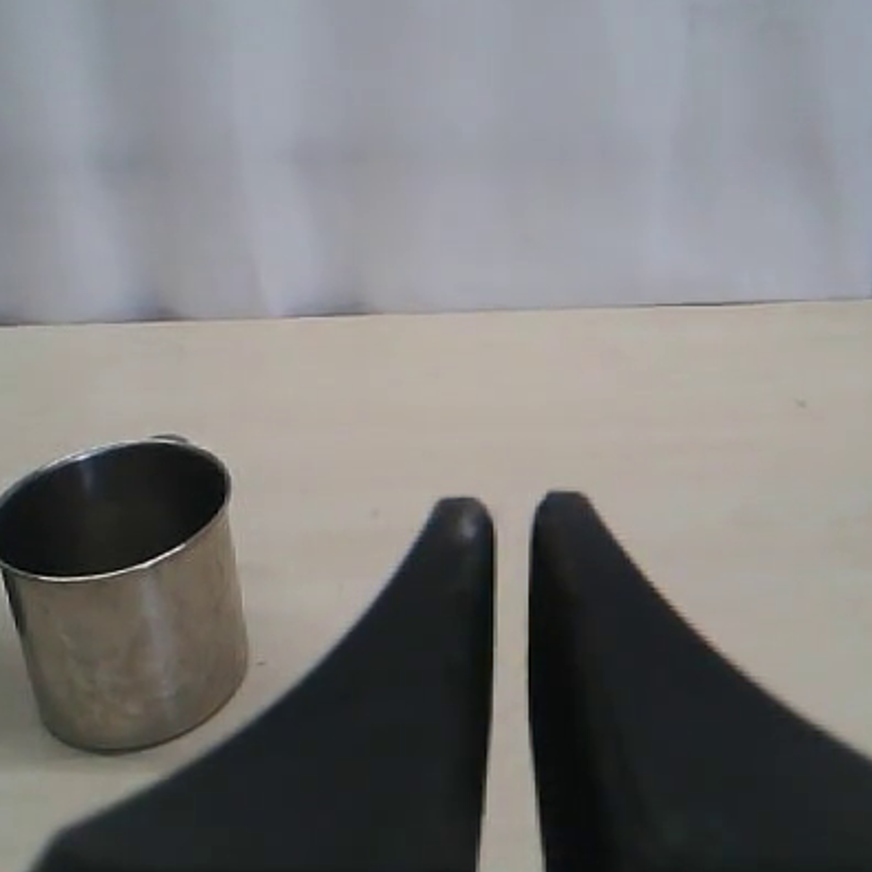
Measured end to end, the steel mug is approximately 11 centimetres.
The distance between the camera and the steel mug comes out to 44 centimetres.
